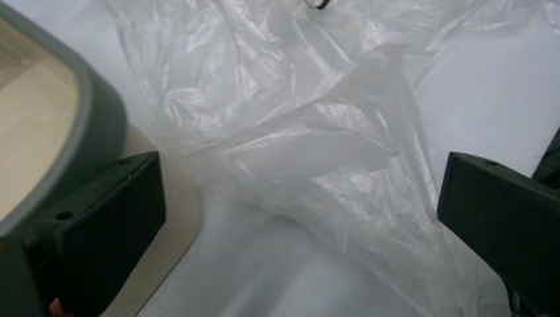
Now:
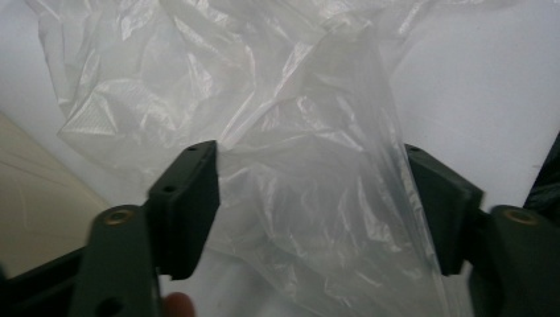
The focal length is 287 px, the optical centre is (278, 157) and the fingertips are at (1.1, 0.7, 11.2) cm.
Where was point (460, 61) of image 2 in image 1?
[477, 73]
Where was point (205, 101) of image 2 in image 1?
[248, 102]
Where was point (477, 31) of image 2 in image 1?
[492, 50]
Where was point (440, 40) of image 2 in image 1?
[462, 56]
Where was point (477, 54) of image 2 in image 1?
[492, 69]
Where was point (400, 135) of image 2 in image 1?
[423, 139]
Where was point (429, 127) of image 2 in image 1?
[451, 123]
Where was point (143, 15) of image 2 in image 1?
[204, 34]
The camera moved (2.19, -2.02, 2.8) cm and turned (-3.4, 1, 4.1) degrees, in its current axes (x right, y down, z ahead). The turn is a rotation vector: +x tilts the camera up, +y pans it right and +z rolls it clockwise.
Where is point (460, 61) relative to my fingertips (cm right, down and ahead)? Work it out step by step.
Same point in image 1: (477, 73)
Lens distortion: small
Corrected for the turn = (477, 73) rotated by (3.4, -1, -4.1) degrees = (467, 41)
Shift in y = 41 − 61 = -20 px
Pixels from centre = 41 − 157 = -116 px
Depth = (focal length × move down − pixels from centre × move ahead) / shift = (287 × (-2.02) − (-116) × 2.8) / (-20) = (-579.74 − (-324.8)) / (-20) = -254.94 / (-20) = 12.7 cm
Right of the camera = (x − centre x) × depth / focal length = (460 − 278) × 12.7 / 287 = 8.1 cm
Down from the camera = (y − centre y) × depth / focal length = (61 − 157) × 12.7 / 287 = -4.2 cm
Offset = (right, down, depth) − fingertips = (8.1, -4.2, 12.7) − (1.1, 0.7, 11.2) = (7.0, -4.9, 1.5) cm
Between the fingers? no
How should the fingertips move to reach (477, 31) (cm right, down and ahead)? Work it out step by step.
Same point in image 1: (492, 50)
Lens distortion: small
Corrected for the turn = (492, 50) rotated by (3.4, -1, -4.1) degrees = (481, 16)
Shift in y = 16 − 31 = -15 px
Pixels from centre = 16 − 157 = -141 px
Depth = (focal length × move down − pixels from centre × move ahead) / shift = (287 × (-2.02) − (-141) × 2.8) / (-15) = (-579.74 − (-394.8)) / (-15) = -184.94 / (-15) = 12.3 cm
Right of the camera = (x − centre x) × depth / focal length = (477 − 278) × 12.3 / 287 = 8.5 cm
Down from the camera = (y − centre y) × depth / focal length = (31 − 157) × 12.3 / 287 = -5.4 cm
Offset = (right, down, depth) − fingertips = (8.5, -5.4, 12.3) − (1.1, 0.7, 11.2) = (7.4, -6.1, 1.1) cm
Between the fingers? no
